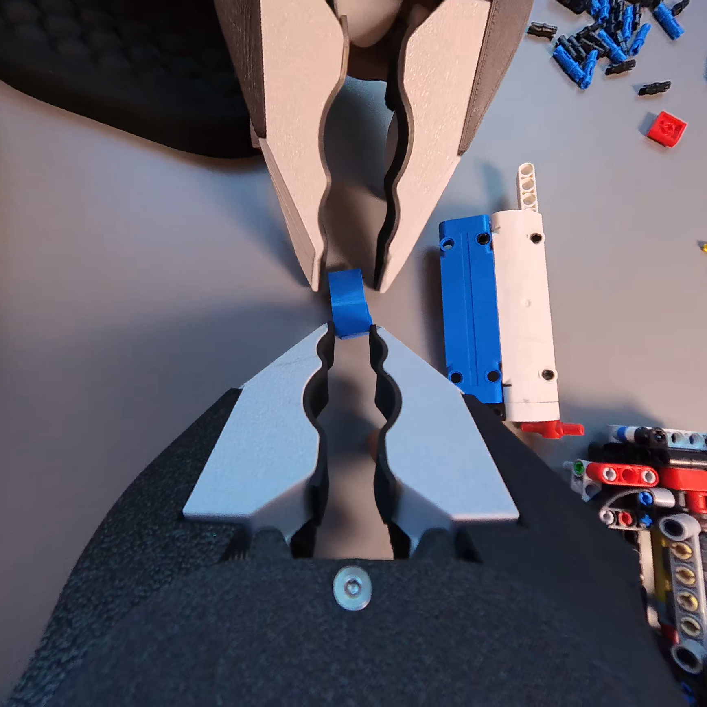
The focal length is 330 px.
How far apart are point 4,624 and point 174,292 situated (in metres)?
0.153

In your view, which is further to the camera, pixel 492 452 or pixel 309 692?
pixel 492 452

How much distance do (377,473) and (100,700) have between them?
0.058 meters

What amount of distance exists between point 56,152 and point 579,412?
298mm

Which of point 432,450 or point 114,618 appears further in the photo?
point 432,450

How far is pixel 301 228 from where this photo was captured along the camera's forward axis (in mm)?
134

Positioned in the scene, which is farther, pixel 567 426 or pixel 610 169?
pixel 610 169

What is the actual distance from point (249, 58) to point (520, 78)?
179mm

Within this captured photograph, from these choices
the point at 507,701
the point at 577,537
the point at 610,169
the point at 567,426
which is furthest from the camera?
the point at 610,169

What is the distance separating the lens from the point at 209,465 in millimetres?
73

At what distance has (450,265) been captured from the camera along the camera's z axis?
157mm

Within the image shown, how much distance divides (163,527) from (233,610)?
0.077ft

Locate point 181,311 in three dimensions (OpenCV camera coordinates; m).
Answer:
(-0.084, -0.020, 0.161)

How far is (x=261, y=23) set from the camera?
98 mm

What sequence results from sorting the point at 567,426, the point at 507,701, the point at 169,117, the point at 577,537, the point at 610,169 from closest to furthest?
the point at 507,701 < the point at 577,537 < the point at 567,426 < the point at 169,117 < the point at 610,169

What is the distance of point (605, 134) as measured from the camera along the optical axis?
0.193 metres

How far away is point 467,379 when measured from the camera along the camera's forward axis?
0.492 ft

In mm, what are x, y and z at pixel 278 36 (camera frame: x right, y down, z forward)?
(-22, -95, 100)

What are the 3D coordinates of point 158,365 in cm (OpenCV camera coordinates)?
(-9.2, 0.6, 15.5)

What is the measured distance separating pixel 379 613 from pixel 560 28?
315 mm

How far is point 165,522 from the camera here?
6.2 cm

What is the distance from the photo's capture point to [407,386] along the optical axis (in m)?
0.097

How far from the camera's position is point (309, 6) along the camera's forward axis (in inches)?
3.83
